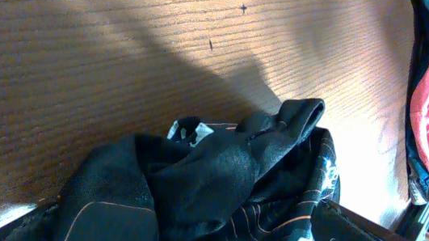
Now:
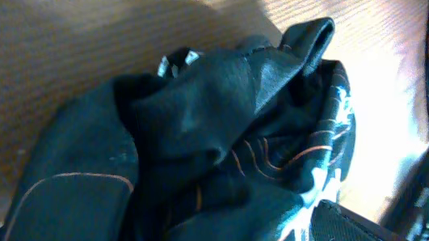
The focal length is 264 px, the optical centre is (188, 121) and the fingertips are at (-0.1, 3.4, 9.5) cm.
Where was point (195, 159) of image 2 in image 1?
[200, 225]
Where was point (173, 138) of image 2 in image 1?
[183, 207]
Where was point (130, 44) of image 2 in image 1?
[147, 106]
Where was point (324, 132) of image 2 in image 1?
[309, 202]
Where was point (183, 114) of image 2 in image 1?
[192, 189]
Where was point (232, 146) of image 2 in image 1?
[231, 215]
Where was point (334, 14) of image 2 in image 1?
[325, 82]
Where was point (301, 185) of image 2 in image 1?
out of view
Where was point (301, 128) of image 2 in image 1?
[290, 193]
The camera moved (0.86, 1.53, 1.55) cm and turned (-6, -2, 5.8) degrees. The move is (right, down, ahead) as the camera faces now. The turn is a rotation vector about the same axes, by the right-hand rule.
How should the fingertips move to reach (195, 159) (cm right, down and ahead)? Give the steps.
Match in image 1: (200, 225)
Lens distortion: small
Corrected for the turn = (200, 225) rotated by (6, 2, -5.8) degrees = (217, 192)
Shift in y = 192 - 159 = 33 px
Pixels from centre = 192 - 121 = 71 px
Depth = (focal length * move down - pixels from centre * move ahead) / shift = (264 * 1.53 - 71 * 1.55) / 33 = (403.92 - 110.05) / 33 = 293.87 / 33 = 8.9 cm
Right of the camera = (x - centre x) * depth / focal length = (195 - 188) * 8.9 / 264 = 0.2 cm
Down from the camera = (y - centre y) * depth / focal length = (159 - 121) * 8.9 / 264 = 1.3 cm
From the fingertips = (right, down, depth) - fingertips = (0.2, 1.3, 8.9) - (-0.1, 3.4, 9.5) = (0.3, -2.1, -0.6) cm
Between the fingers? no
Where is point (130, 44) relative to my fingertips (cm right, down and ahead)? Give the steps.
Match in image 1: (147, 106)
Lens distortion: small
Corrected for the turn = (147, 106) rotated by (6, 2, -5.8) degrees = (153, 82)
Shift in y = 82 - 44 = 38 px
Pixels from centre = 82 - 121 = -39 px
Depth = (focal length * move down - pixels from centre * move ahead) / shift = (264 * 1.53 - (-39) * 1.55) / 38 = (403.92 - (-60.45)) / 38 = 464.37 / 38 = 12.2 cm
Right of the camera = (x - centre x) * depth / focal length = (130 - 188) * 12.2 / 264 = -2.7 cm
Down from the camera = (y - centre y) * depth / focal length = (44 - 121) * 12.2 / 264 = -3.6 cm
From the fingertips = (right, down, depth) - fingertips = (-2.7, -3.6, 12.2) - (-0.1, 3.4, 9.5) = (-2.6, -7.0, 2.7) cm
Between the fingers? no
